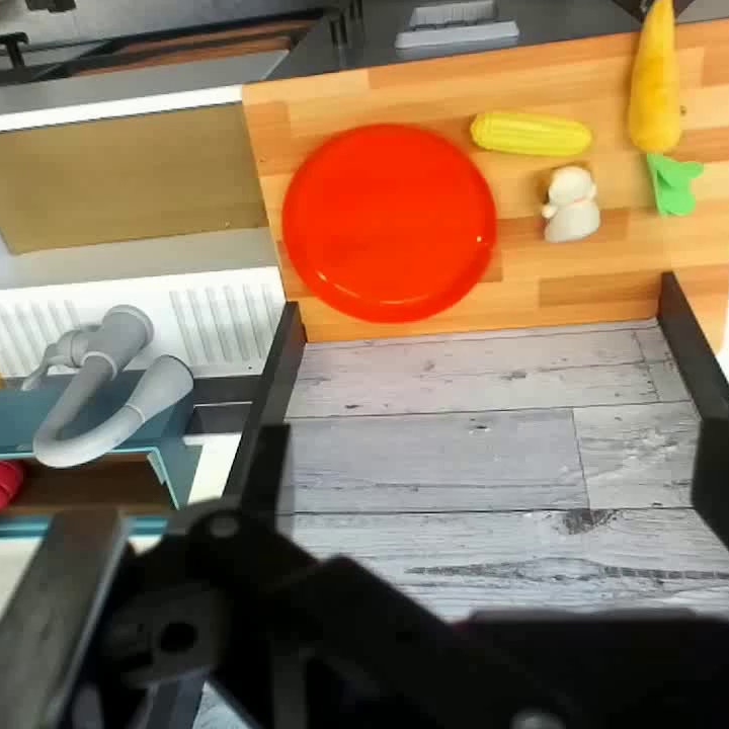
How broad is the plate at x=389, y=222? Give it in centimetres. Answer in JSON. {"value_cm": 18.4}
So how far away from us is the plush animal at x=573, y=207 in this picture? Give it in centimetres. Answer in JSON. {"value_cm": 59.6}
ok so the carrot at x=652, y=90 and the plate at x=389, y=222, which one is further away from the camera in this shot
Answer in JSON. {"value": "plate"}
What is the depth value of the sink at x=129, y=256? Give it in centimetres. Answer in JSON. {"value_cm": 74.7}
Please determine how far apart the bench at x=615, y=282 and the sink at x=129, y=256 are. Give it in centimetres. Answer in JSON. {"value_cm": 46.8}
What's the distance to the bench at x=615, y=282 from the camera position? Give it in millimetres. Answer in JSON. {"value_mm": 649}
